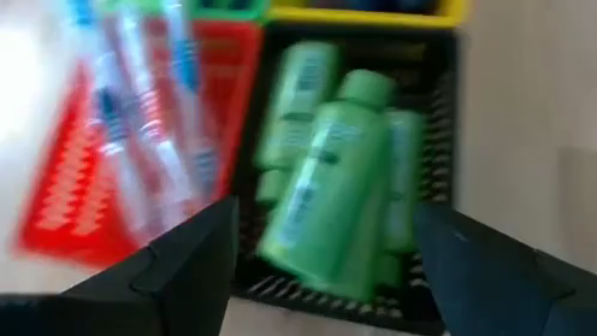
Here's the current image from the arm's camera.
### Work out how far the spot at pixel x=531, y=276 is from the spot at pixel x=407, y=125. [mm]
166 mm

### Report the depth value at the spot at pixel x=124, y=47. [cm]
23.9 cm

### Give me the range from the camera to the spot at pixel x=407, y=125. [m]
0.224 m

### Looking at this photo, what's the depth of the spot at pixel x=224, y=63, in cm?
25.7 cm

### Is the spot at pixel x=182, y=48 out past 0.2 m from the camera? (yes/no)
yes

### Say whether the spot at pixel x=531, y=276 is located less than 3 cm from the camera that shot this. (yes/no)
no

